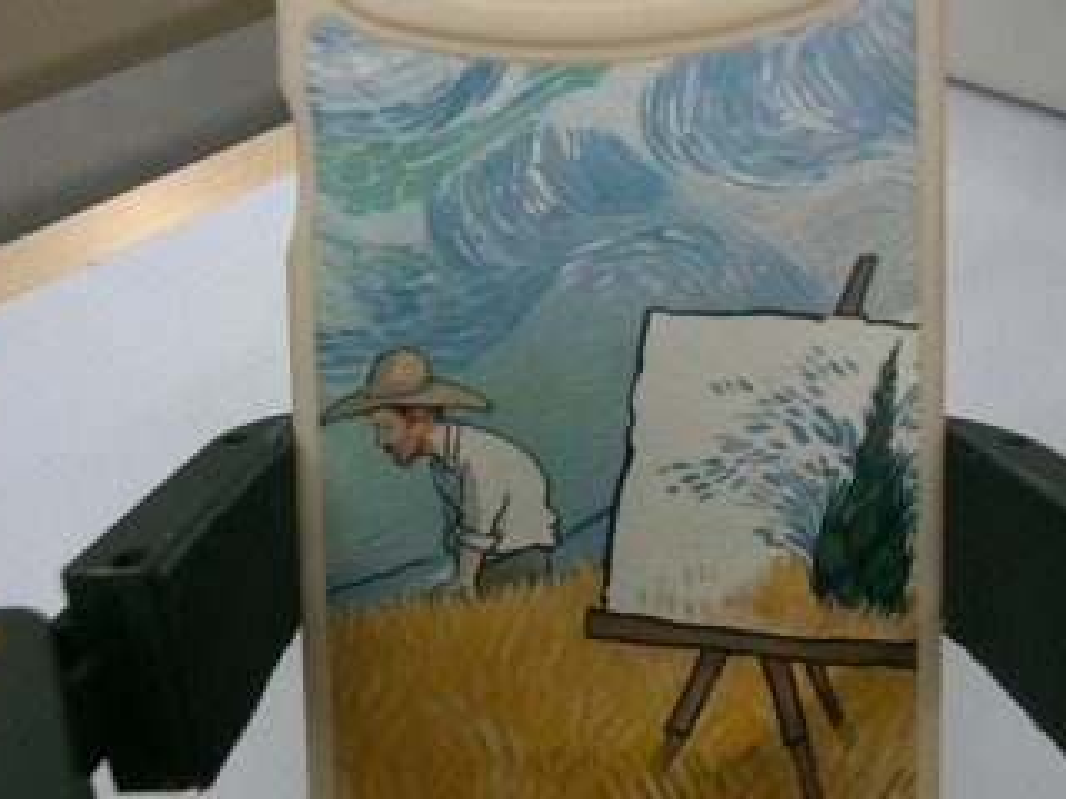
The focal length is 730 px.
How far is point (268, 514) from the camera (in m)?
0.077
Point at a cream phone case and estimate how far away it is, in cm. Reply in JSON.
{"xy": [617, 357], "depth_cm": 7.8}
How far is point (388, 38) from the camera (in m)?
0.078
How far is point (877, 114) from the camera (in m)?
0.076
